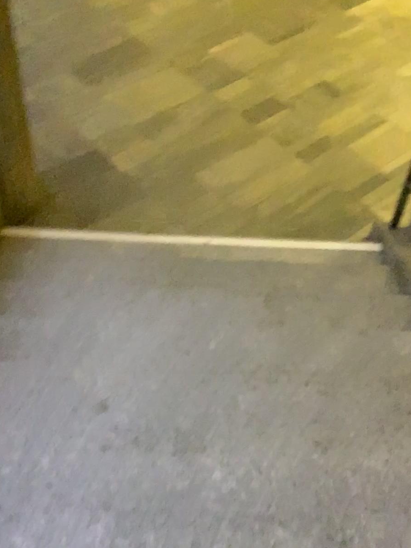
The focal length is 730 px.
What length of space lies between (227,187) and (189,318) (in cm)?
148

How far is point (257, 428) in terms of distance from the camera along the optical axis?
2230 millimetres

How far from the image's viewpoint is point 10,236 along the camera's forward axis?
12.3ft

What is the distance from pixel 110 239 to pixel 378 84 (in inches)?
94.1

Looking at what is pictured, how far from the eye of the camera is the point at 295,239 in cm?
398

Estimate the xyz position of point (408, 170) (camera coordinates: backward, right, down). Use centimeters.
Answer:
(-367, 102, -51)

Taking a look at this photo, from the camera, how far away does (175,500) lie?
6.37 feet

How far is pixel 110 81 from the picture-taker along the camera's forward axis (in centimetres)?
494

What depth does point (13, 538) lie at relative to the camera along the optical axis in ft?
5.73

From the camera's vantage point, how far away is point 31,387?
2.44 m

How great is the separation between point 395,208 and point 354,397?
1.81 m

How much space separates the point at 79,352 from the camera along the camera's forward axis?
2.68 meters

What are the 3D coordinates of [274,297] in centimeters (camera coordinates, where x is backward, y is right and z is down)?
(-320, 31, 11)

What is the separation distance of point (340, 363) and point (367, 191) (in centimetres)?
189

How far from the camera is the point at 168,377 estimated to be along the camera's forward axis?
2519 mm

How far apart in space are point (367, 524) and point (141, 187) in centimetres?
275

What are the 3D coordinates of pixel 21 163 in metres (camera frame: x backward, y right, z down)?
(-3.63, -0.91, -0.54)
